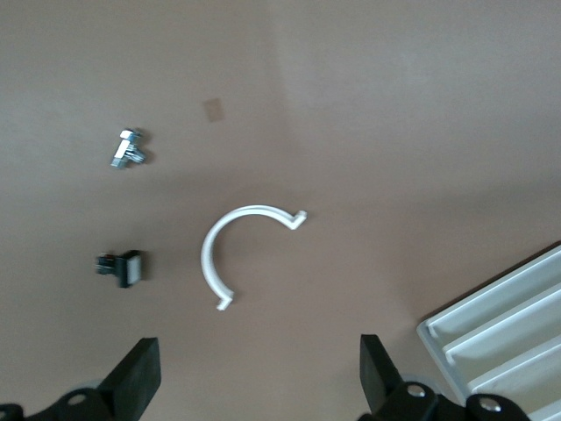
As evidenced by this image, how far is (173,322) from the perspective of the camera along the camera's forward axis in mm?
551

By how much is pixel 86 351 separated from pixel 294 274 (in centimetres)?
37.5

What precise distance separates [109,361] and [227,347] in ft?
0.668

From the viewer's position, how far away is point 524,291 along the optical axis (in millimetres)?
510

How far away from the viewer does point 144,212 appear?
1.651ft

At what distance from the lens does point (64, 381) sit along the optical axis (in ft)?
1.902

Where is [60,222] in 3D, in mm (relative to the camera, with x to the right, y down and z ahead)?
(-334, 12, 507)

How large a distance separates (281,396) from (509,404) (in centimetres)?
56.6

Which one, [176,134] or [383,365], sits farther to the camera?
[176,134]

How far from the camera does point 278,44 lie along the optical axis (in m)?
0.445

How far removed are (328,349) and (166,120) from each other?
43.8 cm

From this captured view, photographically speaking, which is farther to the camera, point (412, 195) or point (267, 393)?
point (267, 393)

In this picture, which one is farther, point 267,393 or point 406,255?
point 267,393

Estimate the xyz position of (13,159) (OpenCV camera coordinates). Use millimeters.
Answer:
(-386, -79, 482)

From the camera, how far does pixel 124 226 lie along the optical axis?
0.509 m

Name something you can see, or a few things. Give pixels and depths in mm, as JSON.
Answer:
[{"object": "white C-shaped clip", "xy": [208, 252], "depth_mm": 505}]

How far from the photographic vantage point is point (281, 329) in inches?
21.84

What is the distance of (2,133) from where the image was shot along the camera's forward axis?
1.553 feet
